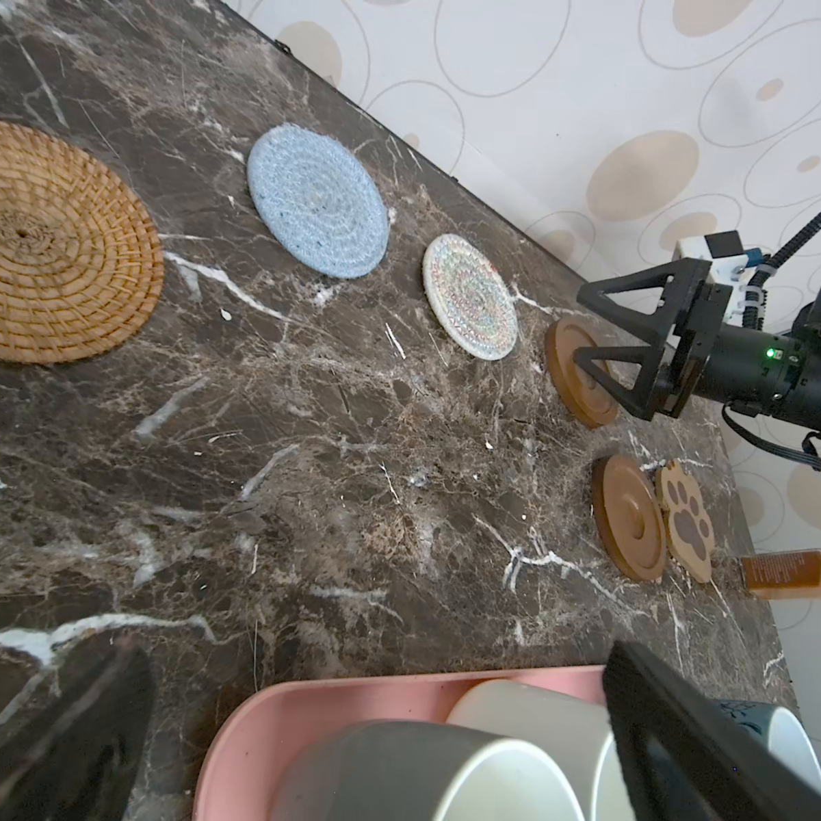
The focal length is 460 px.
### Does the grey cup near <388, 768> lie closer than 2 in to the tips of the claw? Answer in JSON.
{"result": false}

